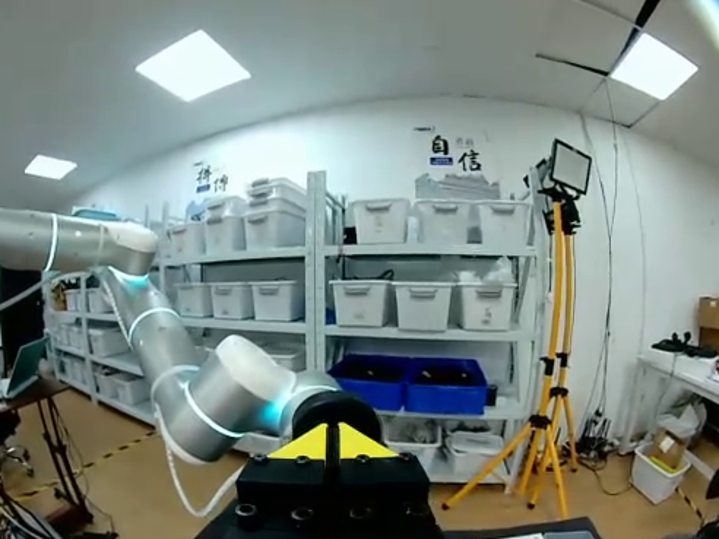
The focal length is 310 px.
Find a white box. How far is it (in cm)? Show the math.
Location: (421, 301)
Edges: (398, 306), (449, 306)
Size in pixels = 449 − 398 = 51 px
Physical size ≈ 24.4 cm
Distance from the camera = focal length × physical size ÷ size in pixels = 310 × 24.4 ÷ 51 = 148.3 cm
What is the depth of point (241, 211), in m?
1.81
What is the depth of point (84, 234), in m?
0.40
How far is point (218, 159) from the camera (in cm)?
235.9
